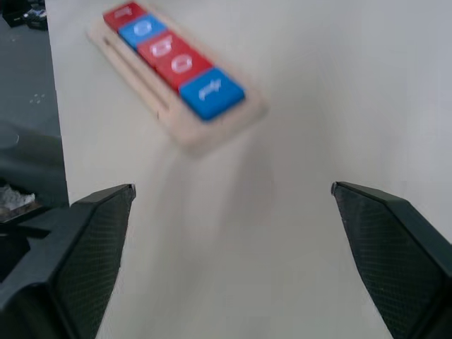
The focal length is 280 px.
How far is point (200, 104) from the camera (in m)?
0.19
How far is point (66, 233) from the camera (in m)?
0.06
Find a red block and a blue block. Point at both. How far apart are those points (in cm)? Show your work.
Red block: at (174, 60), depth ≈ 21.3 cm
Blue block: at (210, 93), depth ≈ 19.0 cm
Offset across the image ≈ 4.3 cm
Depth offset = 21.3 - 19.0 = 2.3 cm
Total distance = sqrt(offset across the image^2 + depth offset^2) = sqrt(4.3^2 + 2.3^2) = 4.9 cm
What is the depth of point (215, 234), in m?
0.14
